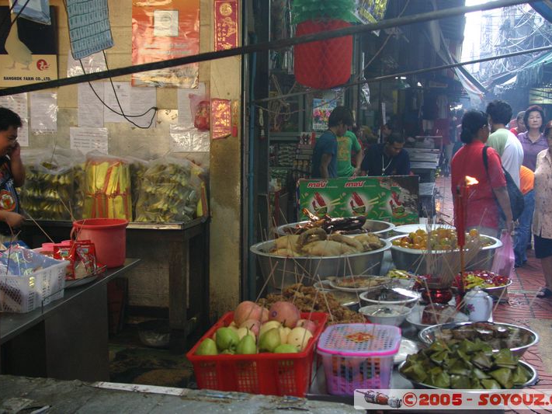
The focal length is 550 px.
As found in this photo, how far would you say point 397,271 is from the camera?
179 inches

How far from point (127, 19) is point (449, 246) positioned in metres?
4.48

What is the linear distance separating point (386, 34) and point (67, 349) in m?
10.3

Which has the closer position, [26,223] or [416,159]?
[26,223]

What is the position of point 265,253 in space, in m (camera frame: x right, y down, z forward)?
(-0.08, 0.38, 4.49)

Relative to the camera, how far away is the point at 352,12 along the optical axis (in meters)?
4.83

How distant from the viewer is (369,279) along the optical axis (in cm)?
408

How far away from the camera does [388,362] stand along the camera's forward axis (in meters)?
2.47

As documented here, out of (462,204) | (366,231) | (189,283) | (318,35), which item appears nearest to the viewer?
(318,35)

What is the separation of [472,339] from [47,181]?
4.60m

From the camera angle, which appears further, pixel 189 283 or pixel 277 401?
pixel 189 283

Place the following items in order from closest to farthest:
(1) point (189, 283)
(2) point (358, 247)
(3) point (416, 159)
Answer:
(2) point (358, 247)
(1) point (189, 283)
(3) point (416, 159)

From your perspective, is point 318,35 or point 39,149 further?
point 39,149

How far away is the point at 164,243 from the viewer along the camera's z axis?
6665mm

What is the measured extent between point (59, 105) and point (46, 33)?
0.84 m

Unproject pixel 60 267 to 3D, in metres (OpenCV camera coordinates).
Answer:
(-1.38, 0.39, 3.53)

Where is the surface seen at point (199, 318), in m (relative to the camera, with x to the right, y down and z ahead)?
(-0.89, 1.30, 6.43)

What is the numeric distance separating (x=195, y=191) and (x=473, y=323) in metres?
3.62

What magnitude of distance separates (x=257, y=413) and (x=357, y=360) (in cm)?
53

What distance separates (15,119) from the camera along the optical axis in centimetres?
457

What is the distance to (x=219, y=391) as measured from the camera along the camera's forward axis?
7.88 feet

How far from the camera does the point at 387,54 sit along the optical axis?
49.4 ft

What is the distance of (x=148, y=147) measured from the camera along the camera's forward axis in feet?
21.7
